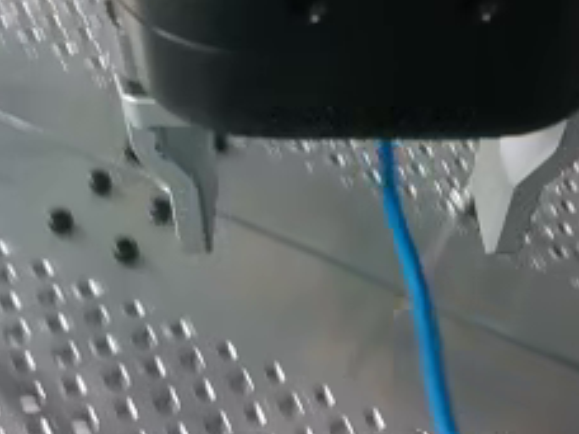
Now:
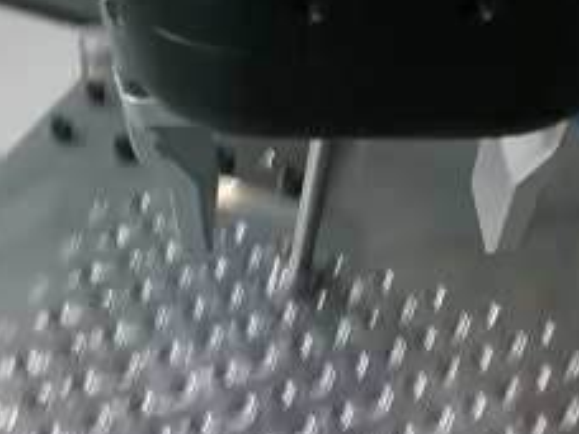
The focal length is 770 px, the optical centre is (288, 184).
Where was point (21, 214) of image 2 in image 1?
out of view
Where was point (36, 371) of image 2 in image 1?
out of view
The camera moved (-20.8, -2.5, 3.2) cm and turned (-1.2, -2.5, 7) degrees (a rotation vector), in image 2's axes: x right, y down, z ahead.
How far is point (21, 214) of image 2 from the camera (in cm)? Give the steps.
Match in image 1: out of view, so can't triangulate
Depth by eye ≈ 29.7 cm
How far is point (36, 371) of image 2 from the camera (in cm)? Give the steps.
Match in image 1: out of view, so can't triangulate
Depth by eye ≈ 24.8 cm
